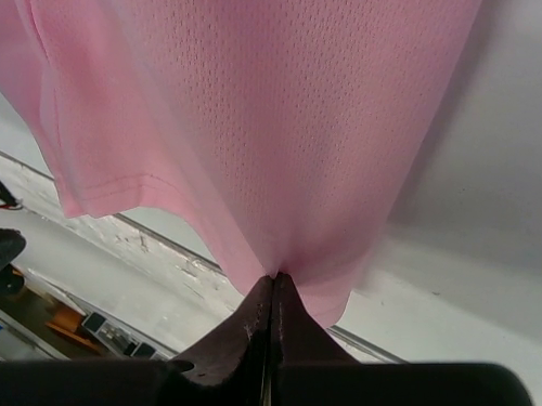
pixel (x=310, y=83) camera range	3.9 inches.
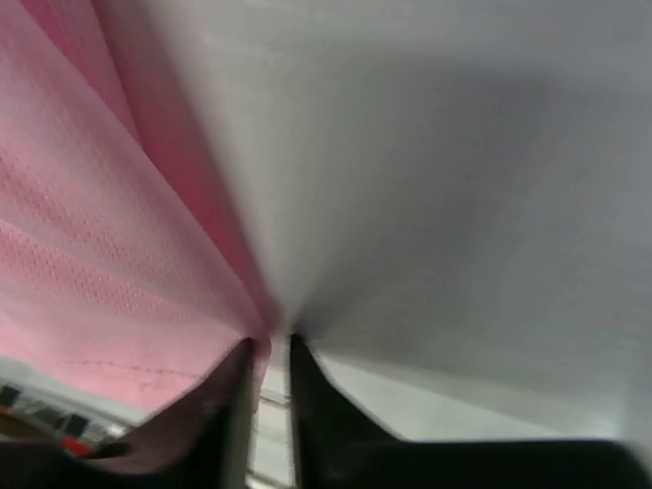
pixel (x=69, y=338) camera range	5.7 inches.
